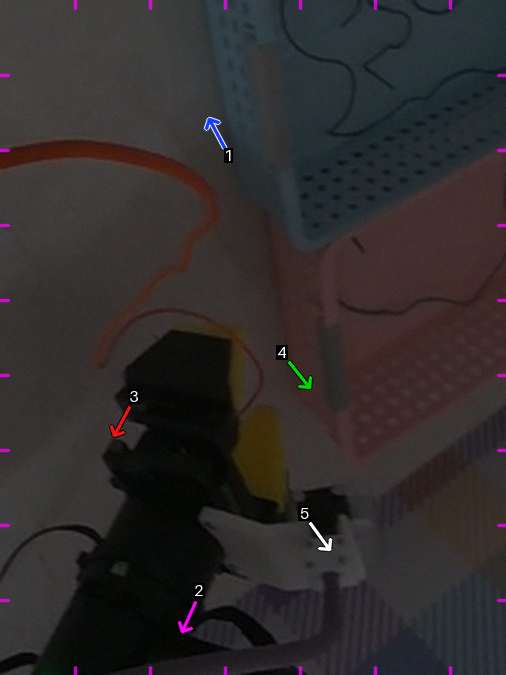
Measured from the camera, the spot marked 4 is 70 cm away.
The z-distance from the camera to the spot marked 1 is 56 cm.
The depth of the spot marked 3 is 65 cm.
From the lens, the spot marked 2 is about 41 cm away.
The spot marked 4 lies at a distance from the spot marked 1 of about 24 cm.
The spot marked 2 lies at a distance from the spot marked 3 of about 25 cm.
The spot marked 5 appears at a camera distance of 42 cm.
